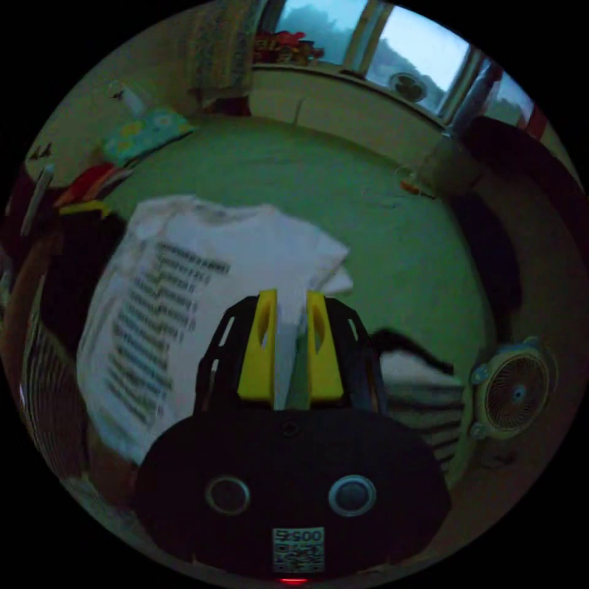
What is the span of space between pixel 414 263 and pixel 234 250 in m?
0.539

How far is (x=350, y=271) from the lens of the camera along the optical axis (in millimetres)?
413

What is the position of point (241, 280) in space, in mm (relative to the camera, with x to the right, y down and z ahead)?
(-116, -41, 355)

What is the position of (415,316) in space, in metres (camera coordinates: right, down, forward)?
(0.315, 0.045, 0.392)

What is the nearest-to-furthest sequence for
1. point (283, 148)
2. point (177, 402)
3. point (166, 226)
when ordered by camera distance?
point (177, 402)
point (166, 226)
point (283, 148)

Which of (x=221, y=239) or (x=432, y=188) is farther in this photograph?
(x=432, y=188)

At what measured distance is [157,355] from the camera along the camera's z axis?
0.891 feet

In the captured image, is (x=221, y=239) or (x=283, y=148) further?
(x=283, y=148)

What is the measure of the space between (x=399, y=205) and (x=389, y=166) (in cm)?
55.5

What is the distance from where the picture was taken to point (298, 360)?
0.997 ft

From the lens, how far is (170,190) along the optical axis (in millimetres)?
440

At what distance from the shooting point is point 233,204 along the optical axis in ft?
1.454

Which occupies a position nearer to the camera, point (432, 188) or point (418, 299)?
point (418, 299)

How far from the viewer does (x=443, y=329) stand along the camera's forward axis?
39.4 centimetres

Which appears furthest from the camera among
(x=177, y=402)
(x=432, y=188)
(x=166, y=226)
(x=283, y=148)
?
(x=432, y=188)

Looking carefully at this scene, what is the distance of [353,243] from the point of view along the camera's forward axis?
45.5 centimetres

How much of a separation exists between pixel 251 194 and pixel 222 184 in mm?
122

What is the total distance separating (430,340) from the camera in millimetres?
371

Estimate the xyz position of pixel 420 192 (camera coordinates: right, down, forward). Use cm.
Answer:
(76.6, -65.5, 77.3)

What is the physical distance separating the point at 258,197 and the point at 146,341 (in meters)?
0.492

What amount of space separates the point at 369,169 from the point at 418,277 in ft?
2.299

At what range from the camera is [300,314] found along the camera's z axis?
0.334 m

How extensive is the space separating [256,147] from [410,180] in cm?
96.2
